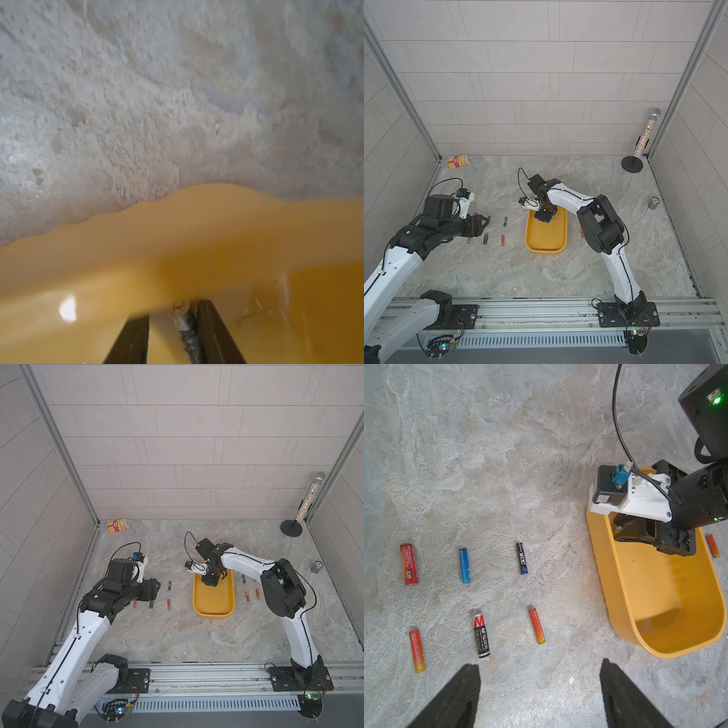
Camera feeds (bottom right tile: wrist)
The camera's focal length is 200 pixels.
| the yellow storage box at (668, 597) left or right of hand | Right |
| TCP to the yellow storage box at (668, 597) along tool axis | 20.8cm |
